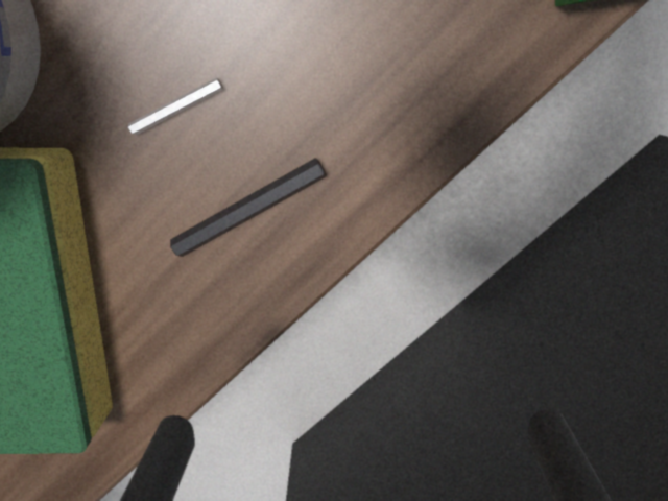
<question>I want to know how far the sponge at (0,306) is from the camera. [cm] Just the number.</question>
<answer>15.9</answer>
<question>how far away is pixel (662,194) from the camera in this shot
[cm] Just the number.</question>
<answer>67.9</answer>
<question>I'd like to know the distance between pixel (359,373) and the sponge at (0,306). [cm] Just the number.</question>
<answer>79.7</answer>
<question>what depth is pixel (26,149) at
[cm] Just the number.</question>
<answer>16.3</answer>
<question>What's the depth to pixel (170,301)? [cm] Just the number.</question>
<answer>18.5</answer>
